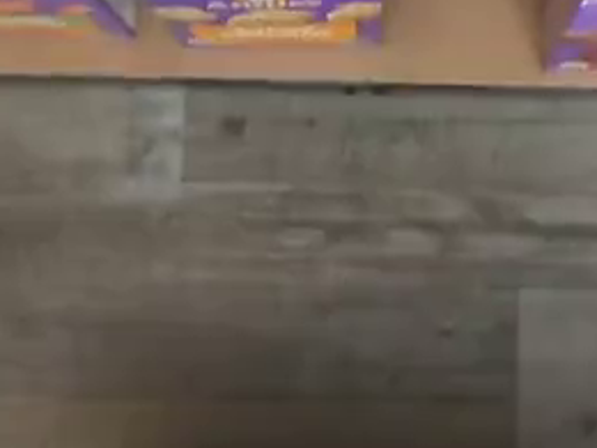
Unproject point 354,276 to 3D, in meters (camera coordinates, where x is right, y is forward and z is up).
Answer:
(0.041, 1.002, -0.038)

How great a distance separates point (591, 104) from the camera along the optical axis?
39.12 inches

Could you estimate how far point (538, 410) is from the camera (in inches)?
38.85

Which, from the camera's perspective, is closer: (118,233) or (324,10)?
(324,10)

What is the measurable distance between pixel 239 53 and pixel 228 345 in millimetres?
213

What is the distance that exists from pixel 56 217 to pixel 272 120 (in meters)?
0.173

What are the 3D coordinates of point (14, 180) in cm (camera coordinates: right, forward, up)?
(-20.8, 102.6, 3.2)

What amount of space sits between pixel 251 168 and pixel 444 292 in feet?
0.549

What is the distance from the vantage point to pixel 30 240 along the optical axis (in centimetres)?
102.3

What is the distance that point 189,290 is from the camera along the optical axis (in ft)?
3.319

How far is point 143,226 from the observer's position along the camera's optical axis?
1017 millimetres

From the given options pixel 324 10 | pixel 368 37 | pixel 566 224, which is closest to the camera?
pixel 324 10

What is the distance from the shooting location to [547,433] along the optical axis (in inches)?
38.80

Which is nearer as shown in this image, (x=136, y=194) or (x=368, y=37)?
(x=368, y=37)

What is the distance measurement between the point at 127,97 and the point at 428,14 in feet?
0.778

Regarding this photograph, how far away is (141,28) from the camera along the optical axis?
3.115 feet

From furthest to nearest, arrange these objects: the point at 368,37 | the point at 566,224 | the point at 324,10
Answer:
1. the point at 566,224
2. the point at 368,37
3. the point at 324,10

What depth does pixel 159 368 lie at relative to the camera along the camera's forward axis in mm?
1010

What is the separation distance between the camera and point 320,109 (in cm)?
101.0

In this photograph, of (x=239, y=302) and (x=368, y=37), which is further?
(x=239, y=302)

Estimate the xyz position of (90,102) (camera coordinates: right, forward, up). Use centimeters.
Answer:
(-15.3, 102.4, 9.0)

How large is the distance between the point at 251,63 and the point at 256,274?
0.159m

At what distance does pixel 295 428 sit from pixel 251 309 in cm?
9.1
